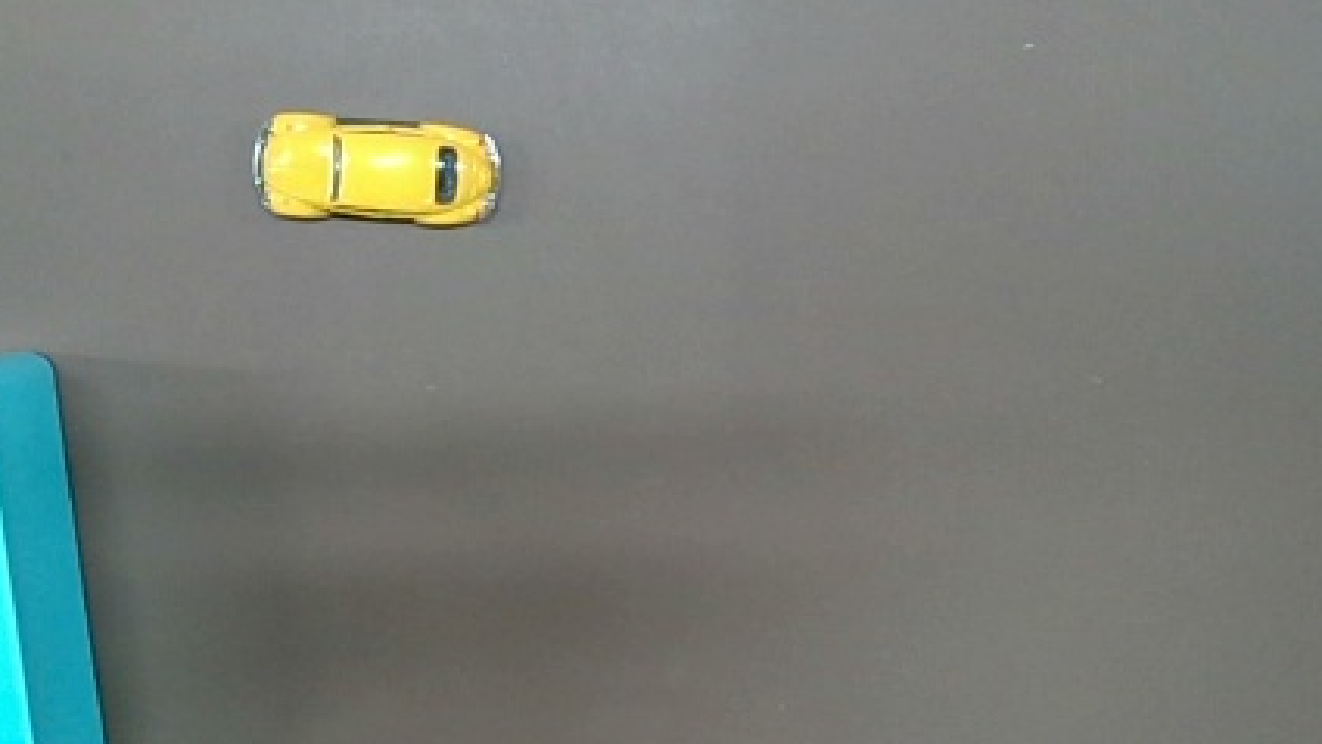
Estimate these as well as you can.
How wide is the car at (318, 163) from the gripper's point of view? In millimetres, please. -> 45 millimetres
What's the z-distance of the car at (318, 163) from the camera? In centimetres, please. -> 54.0 centimetres
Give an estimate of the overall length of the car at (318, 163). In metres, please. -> 0.112 metres
